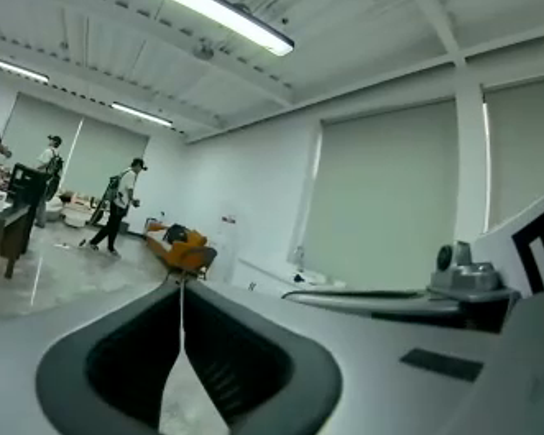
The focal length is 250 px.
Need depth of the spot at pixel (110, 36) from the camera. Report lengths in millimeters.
2031 mm
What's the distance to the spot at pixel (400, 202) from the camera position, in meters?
2.448 m
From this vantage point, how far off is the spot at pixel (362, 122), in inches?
111.4 in
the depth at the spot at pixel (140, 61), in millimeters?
2607 mm
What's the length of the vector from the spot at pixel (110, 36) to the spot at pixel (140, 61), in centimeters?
59.3 cm
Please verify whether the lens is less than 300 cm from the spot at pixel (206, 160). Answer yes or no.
no
